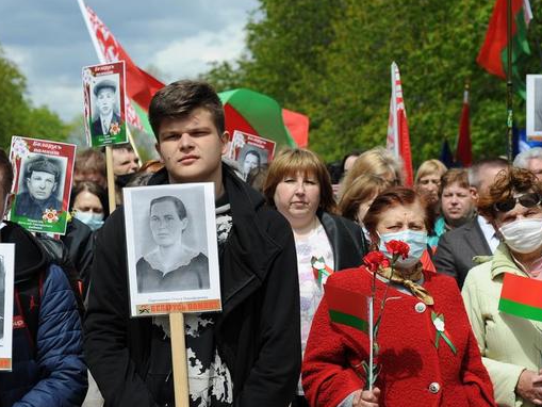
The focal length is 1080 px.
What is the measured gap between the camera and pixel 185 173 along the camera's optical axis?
12.7 feet

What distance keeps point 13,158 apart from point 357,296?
348cm

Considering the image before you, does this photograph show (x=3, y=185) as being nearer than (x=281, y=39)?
Yes

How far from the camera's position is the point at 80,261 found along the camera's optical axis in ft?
23.4

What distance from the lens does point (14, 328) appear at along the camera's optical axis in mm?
4262

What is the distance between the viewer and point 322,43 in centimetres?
4355

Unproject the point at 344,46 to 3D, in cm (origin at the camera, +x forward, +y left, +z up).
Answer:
(3525, -239, 512)

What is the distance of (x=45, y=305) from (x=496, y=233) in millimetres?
2951

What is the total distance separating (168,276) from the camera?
12.4 ft

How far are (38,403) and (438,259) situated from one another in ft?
9.12

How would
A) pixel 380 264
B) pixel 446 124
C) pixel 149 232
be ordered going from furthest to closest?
pixel 446 124 → pixel 380 264 → pixel 149 232

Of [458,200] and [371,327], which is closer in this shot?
[371,327]

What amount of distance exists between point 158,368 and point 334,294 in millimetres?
970

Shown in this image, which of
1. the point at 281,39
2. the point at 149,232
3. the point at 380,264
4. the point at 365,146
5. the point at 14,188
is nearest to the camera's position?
the point at 149,232

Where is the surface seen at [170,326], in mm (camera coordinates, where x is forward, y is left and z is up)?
(3742, 343, -422)

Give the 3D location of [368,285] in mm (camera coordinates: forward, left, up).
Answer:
(4826, -437, -364)

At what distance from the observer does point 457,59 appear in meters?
25.0

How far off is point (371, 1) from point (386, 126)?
4.47 m

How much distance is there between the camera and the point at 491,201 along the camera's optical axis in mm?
5250

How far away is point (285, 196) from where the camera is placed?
20.3 feet

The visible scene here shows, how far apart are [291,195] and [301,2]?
38.1m

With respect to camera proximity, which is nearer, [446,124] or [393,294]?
[393,294]

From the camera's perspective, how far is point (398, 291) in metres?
4.77
